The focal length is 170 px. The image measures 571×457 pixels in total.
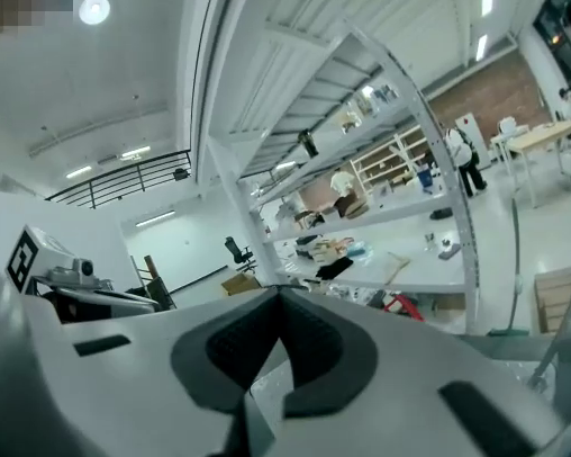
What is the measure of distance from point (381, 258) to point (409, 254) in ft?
0.710

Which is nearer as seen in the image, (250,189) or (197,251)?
(250,189)

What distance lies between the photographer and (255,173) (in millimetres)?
2283

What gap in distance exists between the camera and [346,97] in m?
1.110

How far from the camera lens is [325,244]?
6.142ft

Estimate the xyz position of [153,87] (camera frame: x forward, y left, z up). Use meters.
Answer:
(3.270, 4.019, 4.160)

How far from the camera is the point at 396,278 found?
2.989ft

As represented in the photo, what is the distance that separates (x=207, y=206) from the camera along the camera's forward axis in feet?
18.553

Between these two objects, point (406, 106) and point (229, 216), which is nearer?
point (406, 106)

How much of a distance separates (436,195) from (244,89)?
241.1 centimetres

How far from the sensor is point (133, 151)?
5210 millimetres

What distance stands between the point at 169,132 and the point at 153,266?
5793 millimetres

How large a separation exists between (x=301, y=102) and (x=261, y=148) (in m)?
0.570

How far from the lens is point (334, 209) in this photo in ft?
3.793

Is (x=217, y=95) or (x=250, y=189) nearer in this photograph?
(x=217, y=95)

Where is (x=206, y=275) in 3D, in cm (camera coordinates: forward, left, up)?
(535.6, 263.0, -160.8)

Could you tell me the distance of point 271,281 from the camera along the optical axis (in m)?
2.202
